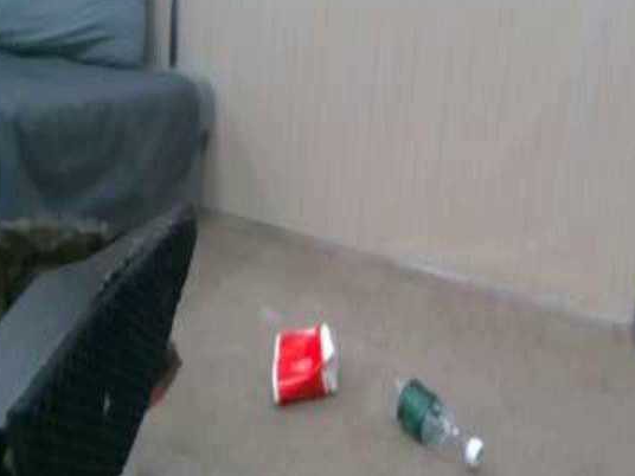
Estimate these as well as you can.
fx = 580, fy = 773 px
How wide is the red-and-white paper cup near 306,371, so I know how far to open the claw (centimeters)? 10.4 centimeters.
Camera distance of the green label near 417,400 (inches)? 36.5 inches.
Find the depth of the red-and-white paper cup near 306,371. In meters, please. 0.952 meters.
